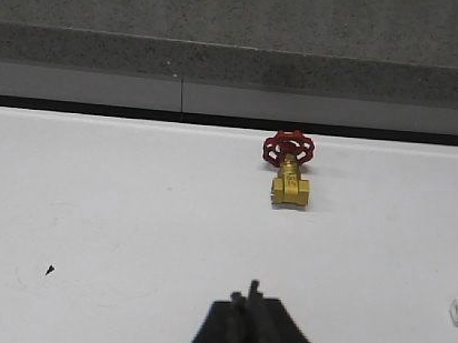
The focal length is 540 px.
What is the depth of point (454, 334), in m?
0.43
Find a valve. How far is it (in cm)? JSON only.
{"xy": [288, 151], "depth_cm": 54.3}
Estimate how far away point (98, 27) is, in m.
0.54
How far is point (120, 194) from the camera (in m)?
0.51
